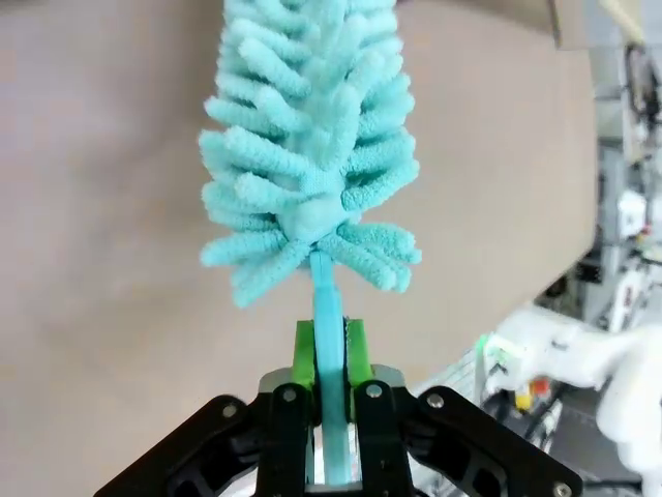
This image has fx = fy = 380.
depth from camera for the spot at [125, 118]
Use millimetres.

198

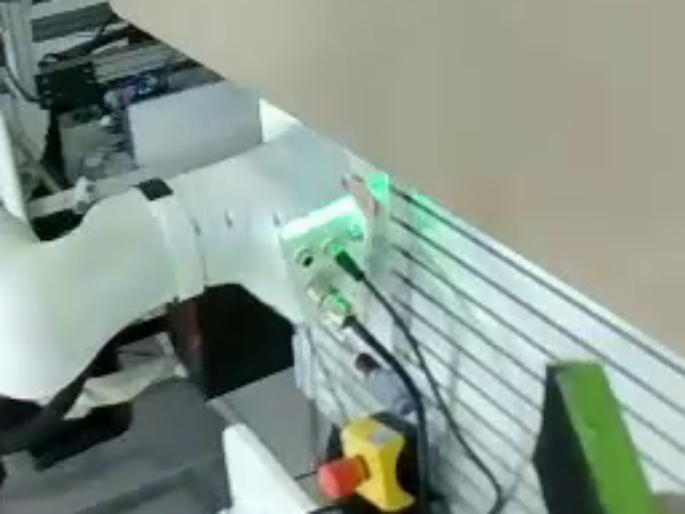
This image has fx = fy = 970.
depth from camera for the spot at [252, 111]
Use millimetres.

2558

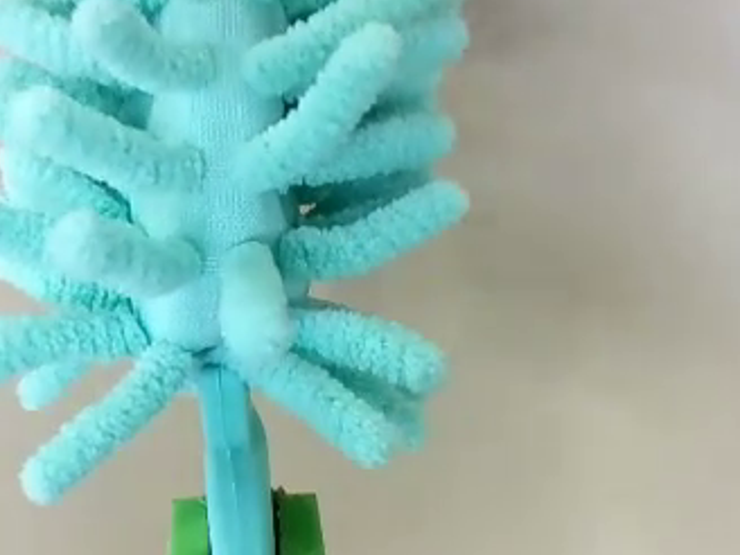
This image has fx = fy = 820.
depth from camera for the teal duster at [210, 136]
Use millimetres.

106

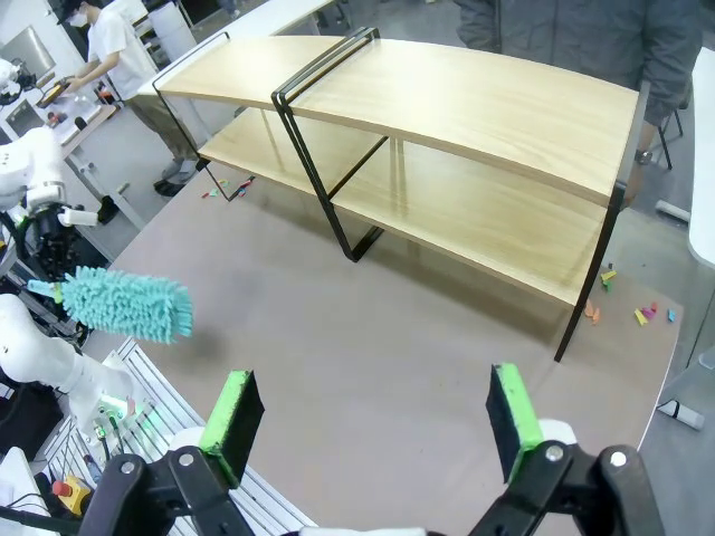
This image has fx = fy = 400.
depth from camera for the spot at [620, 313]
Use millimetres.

556

